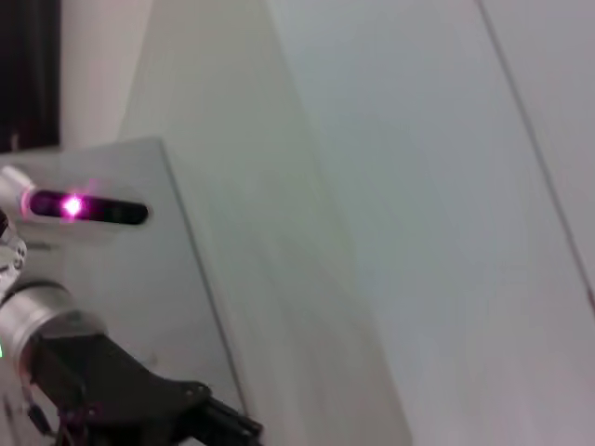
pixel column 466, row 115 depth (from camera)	56.8 centimetres
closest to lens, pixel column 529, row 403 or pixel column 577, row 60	pixel column 577, row 60
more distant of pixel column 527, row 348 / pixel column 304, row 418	pixel column 304, row 418
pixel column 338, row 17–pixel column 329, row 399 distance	85.3 centimetres
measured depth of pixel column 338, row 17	71.8 centimetres
